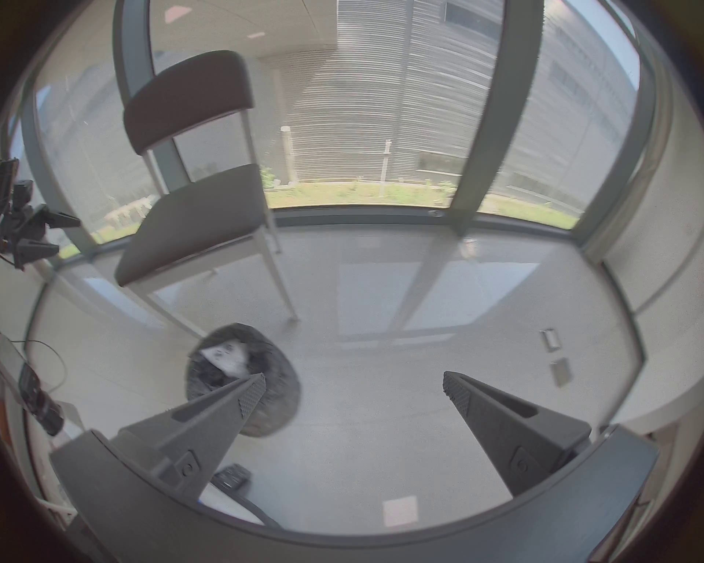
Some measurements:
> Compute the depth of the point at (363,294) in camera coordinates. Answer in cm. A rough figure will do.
75 cm
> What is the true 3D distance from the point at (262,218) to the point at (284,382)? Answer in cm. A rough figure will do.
33 cm
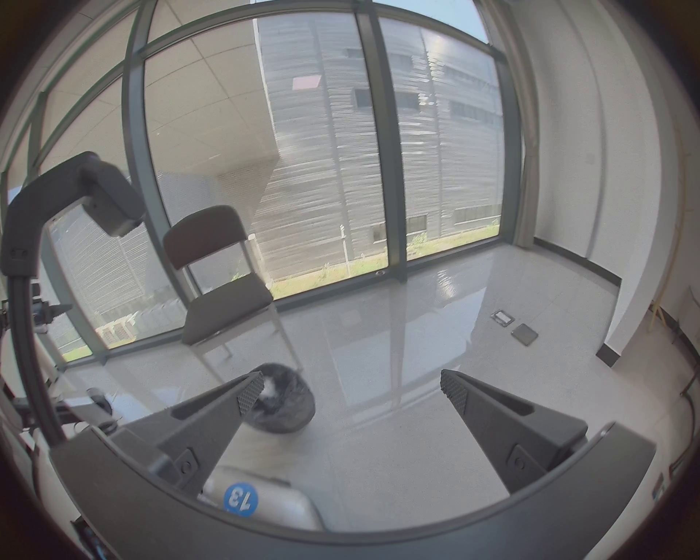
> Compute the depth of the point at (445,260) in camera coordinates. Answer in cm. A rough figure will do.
156 cm
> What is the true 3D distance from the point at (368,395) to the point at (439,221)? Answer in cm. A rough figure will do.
143 cm
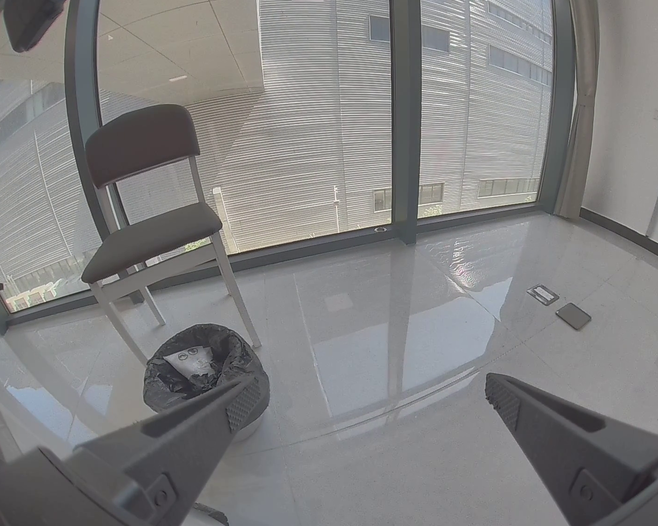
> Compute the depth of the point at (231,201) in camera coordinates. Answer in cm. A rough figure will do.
114 cm
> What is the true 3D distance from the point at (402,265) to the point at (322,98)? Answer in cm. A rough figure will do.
89 cm
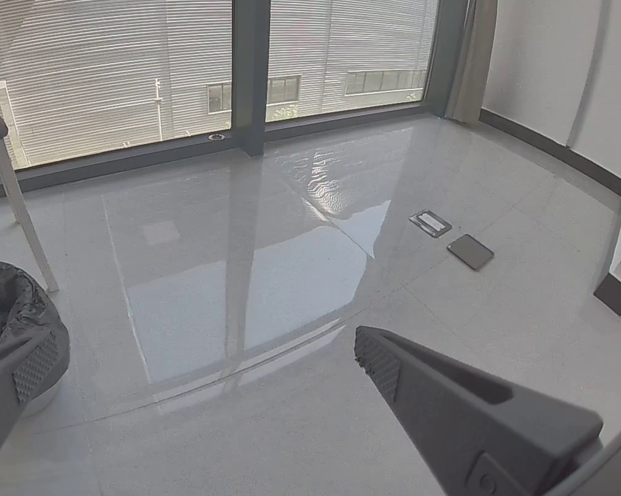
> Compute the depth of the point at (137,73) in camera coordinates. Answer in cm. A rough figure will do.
92 cm
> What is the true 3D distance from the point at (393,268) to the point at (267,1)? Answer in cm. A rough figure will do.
98 cm
